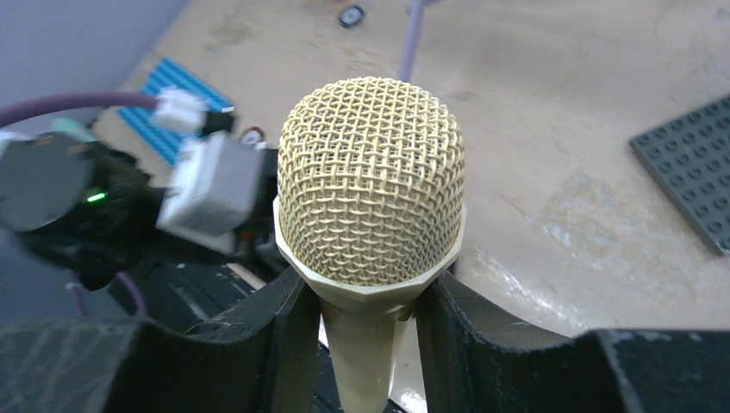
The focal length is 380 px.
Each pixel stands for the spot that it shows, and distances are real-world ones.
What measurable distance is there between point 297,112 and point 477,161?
0.37 meters

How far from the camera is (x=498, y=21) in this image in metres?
0.47

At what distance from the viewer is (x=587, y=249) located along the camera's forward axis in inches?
13.86

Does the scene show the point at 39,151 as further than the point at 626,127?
No

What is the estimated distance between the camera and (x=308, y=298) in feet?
0.34

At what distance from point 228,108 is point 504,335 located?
1.847ft

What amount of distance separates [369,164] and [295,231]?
25 millimetres

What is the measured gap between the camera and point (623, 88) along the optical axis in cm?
39.2

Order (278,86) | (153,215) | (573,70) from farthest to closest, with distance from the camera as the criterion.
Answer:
(278,86) → (573,70) → (153,215)

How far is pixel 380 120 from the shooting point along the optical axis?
75mm

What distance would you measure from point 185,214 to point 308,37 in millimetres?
472

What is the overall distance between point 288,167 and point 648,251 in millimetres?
381

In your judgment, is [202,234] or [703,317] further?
[703,317]

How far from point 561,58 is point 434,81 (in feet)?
0.48

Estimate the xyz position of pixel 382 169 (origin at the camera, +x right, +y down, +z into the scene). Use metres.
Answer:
(0.003, -0.007, 0.070)

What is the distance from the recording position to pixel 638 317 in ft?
1.05

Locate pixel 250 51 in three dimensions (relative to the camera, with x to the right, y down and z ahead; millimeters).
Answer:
(-182, -247, 599)

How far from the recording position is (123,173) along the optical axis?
0.21 m

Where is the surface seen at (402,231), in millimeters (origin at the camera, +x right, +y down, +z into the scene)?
(8, 5, 75)

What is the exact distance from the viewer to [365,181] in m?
0.07

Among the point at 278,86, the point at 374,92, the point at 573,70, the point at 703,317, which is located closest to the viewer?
the point at 374,92

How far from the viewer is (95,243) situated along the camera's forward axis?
208 millimetres

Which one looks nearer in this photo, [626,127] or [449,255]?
[449,255]
